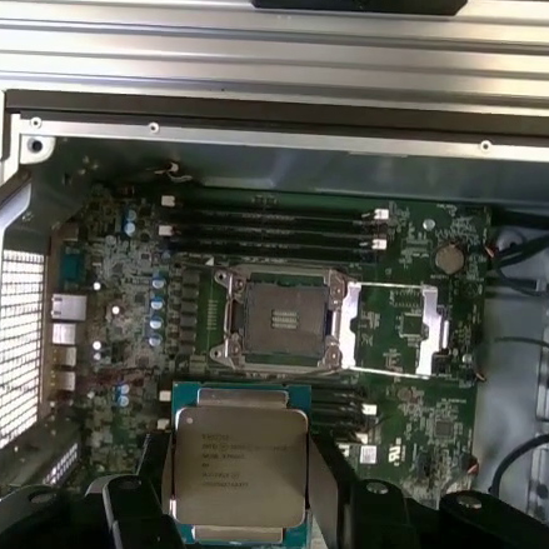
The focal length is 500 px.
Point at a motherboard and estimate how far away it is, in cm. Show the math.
Pixel: (342, 297)
Edge pixels: (53, 331), (471, 358)
Size in the image = √((471 − 53)² + (358 − 331)²) = 419 px
Physical size ≈ 29.8 cm
Depth = focal length × physical size ÷ size in the image = 500 × 29.8 ÷ 419 = 35.6 cm
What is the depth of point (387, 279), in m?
0.356
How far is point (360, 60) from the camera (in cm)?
36.9
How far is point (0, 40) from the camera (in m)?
0.377
